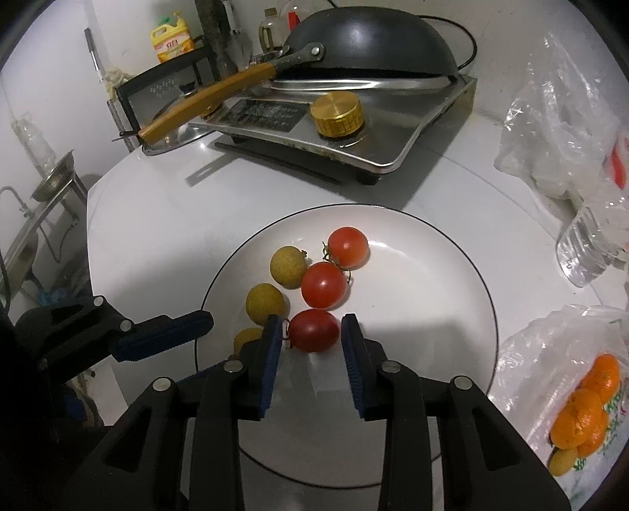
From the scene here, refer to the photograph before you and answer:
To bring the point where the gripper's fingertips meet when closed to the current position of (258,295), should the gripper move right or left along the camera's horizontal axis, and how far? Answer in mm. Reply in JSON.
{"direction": "left", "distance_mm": 33}

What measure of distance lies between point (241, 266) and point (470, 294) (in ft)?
0.489

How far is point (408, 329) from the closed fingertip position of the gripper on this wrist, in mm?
61

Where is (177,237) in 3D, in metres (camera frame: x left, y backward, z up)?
(0.142, -0.230, 0.021)

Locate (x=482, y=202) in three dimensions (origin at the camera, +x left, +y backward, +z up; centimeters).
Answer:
(-17.9, -20.1, 5.7)

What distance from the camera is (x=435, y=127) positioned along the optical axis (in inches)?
11.81

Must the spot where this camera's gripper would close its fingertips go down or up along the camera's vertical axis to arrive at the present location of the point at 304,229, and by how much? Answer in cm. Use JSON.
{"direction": "up", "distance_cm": 5.6}

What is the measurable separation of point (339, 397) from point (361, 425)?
21mm

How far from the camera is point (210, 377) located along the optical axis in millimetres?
70

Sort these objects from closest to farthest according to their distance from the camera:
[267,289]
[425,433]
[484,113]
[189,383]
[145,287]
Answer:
[425,433] < [189,383] < [267,289] < [145,287] < [484,113]

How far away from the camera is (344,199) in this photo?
0.225m

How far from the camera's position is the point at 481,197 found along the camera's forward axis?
0.205m

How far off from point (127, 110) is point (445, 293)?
0.956 metres

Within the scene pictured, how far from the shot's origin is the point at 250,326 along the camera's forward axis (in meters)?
0.148

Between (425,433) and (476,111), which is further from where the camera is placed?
(476,111)

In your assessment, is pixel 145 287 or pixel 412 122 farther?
pixel 145 287

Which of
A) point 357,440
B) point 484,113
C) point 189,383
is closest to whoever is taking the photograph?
point 189,383

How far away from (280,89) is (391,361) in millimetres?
294

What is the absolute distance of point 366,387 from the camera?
0.071 metres

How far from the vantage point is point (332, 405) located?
118 mm

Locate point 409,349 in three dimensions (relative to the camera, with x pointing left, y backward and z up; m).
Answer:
(-0.059, -0.130, -0.056)

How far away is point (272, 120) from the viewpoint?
0.209m

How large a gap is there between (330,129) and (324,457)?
0.681ft

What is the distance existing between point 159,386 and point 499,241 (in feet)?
0.838

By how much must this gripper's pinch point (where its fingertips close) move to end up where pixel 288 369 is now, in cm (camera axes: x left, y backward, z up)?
(1.5, -0.5, -3.1)

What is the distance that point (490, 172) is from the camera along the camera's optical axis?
0.228 metres

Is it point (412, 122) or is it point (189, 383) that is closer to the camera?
point (189, 383)
